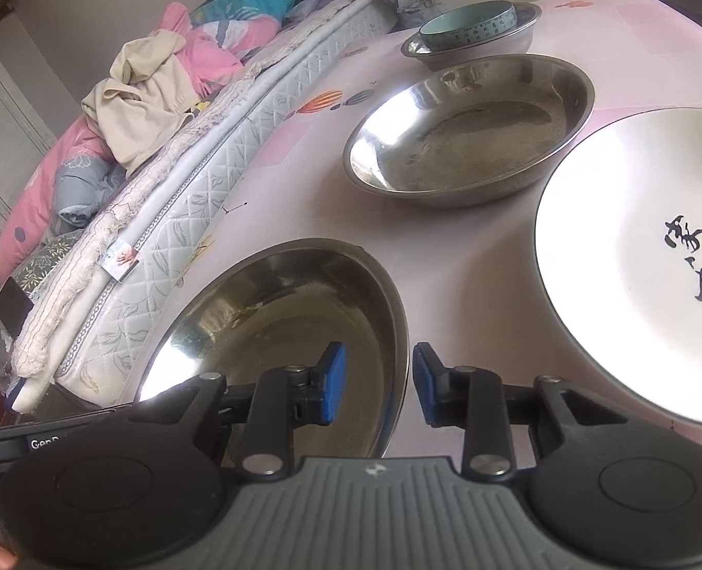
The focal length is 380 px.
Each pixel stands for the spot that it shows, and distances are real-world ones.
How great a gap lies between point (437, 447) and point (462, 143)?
22.9 centimetres

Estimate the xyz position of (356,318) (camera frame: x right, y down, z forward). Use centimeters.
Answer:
(0.3, 1.6, 18.4)

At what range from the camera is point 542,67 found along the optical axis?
24.2cm

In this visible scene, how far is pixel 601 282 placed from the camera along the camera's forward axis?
0.472 feet

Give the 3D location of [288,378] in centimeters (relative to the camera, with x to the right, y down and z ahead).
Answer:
(-1.6, 2.3, 9.3)

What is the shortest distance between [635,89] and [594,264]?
0.677 ft

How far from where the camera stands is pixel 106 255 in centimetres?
54.9

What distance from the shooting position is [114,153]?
2.799 ft

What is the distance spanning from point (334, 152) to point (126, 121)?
81.8 centimetres

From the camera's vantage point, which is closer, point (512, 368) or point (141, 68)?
point (512, 368)

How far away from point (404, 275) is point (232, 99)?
0.752 meters

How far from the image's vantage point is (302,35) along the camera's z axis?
971 mm

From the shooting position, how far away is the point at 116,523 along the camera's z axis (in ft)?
0.129

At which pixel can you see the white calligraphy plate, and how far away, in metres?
[654,266], 0.137 metres

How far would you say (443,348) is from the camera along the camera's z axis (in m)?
0.186

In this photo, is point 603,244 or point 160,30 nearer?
point 603,244

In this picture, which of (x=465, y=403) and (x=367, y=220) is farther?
(x=367, y=220)

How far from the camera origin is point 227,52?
40.55 inches
